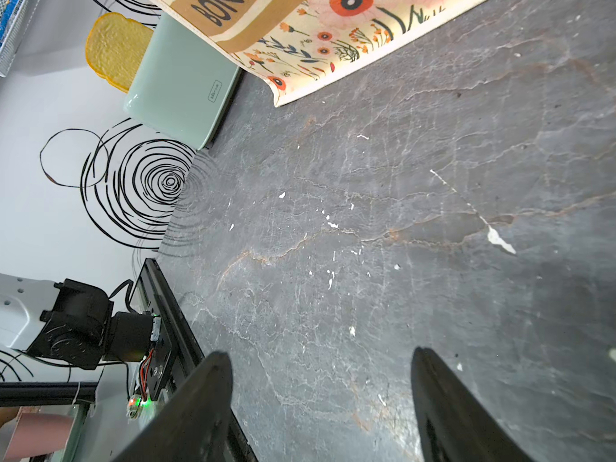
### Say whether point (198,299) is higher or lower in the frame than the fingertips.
higher

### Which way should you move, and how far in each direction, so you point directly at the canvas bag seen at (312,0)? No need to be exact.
left 0 inches, then up 4 inches

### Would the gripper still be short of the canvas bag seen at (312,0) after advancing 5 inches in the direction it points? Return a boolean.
true

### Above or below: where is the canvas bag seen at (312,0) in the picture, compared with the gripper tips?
above

